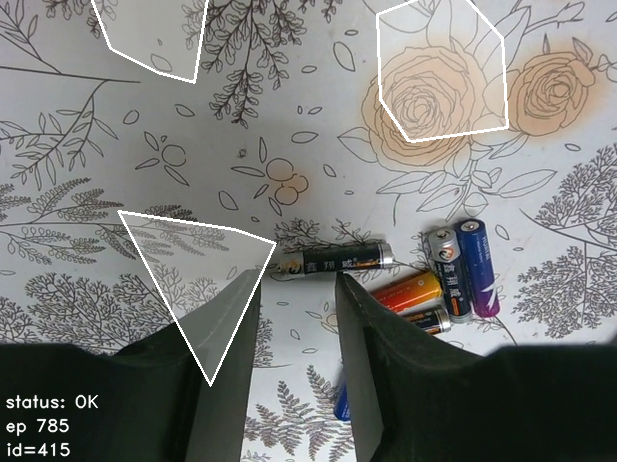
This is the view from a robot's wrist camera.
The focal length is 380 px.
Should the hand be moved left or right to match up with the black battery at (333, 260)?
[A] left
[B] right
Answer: B
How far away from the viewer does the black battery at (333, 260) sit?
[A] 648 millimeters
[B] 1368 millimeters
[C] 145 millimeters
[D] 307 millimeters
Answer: C
